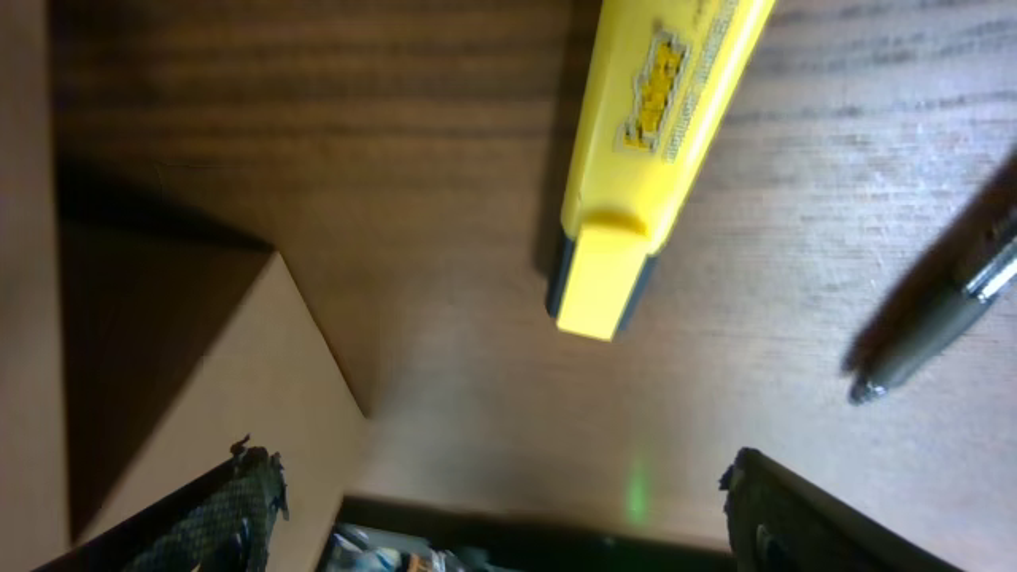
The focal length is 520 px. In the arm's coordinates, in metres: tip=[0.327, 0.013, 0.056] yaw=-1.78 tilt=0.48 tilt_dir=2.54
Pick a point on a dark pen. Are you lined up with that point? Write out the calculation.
Dark pen: at (987, 269)
Going straight down, the gripper lands at: (549, 257)
Gap right in the picture: about 0.093 m
Gap up in the picture: about 0.015 m, after correcting for the viewing angle (in raw pixels, the point is below the landing spot)
Picture right, in the arm's axes = (cos(yaw), sin(yaw)) = (cos(-1.78), sin(-1.78)) = (-0.208, -0.978)
Picture up, in the arm's axes = (-sin(yaw), cos(yaw)) = (0.978, -0.208)
Move = gap right * picture right + gap up * picture up = 0.093 * (-0.208, -0.978) + 0.015 * (0.978, -0.208) = (-0.005, -0.094) m
New position = tip + move = (0.327, 0.013) + (-0.005, -0.094) = (0.322, -0.081) m
Length of the move = sqrt((-0.005)^2 + (-0.094)^2) = 0.094 m
Lined up (within 0.02 m)? 0.094 >= 0.02, so no
